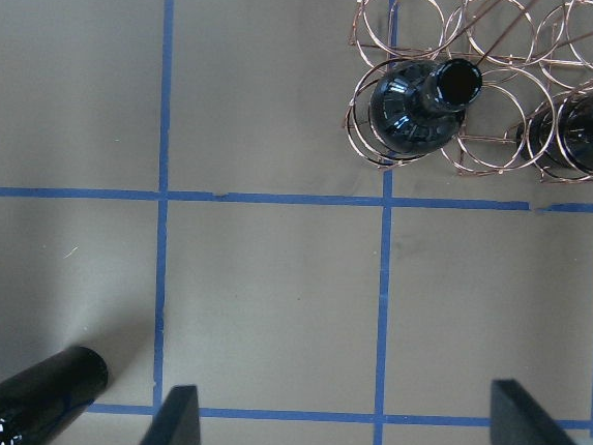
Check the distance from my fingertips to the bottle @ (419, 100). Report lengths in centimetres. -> 20.1 cm
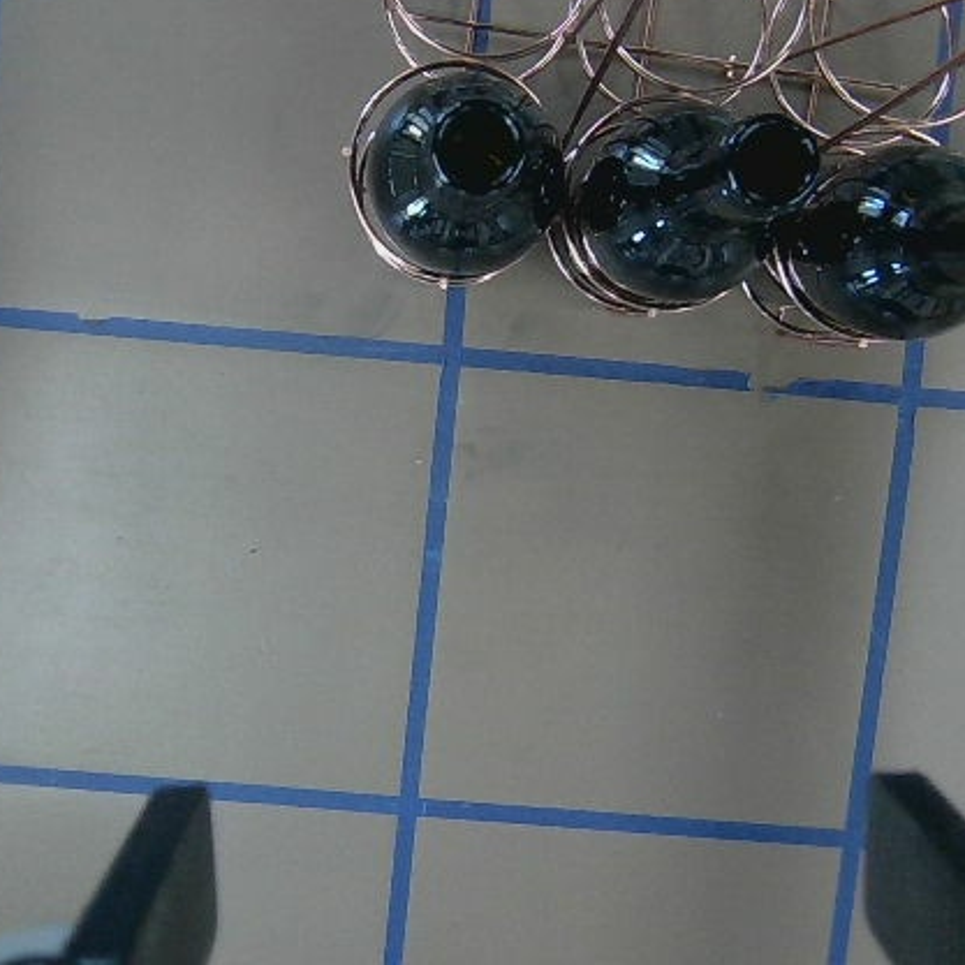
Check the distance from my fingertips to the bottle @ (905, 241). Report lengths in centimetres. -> 27.7 cm
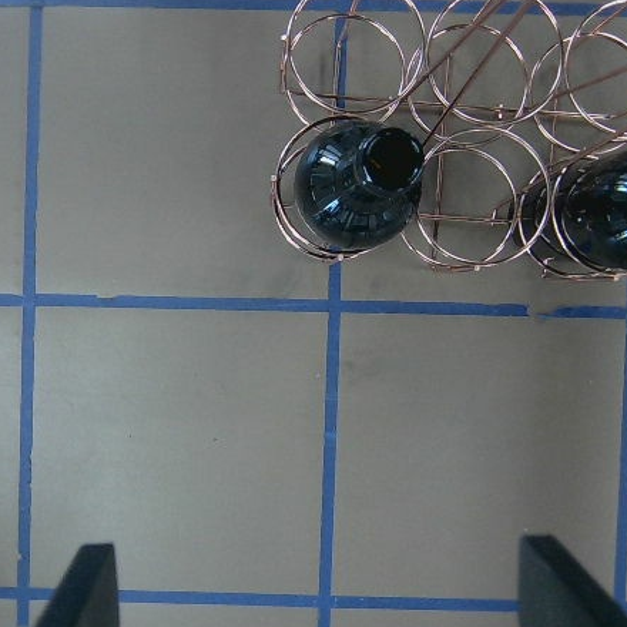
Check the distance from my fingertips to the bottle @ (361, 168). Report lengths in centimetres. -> 16.6 cm
